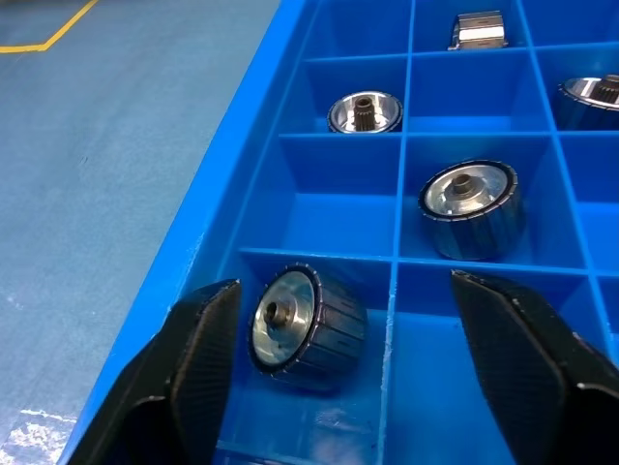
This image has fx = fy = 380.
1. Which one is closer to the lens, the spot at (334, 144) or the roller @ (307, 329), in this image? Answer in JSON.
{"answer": "roller @ (307, 329)"}
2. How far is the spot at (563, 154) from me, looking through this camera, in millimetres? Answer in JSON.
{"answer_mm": 159}
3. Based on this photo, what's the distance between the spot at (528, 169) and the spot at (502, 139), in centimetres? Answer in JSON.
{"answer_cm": 1.9}
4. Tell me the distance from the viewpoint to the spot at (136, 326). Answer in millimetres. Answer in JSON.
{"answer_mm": 109}
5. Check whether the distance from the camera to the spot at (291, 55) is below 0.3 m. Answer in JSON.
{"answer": true}
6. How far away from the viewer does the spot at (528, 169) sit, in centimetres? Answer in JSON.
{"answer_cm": 16.3}
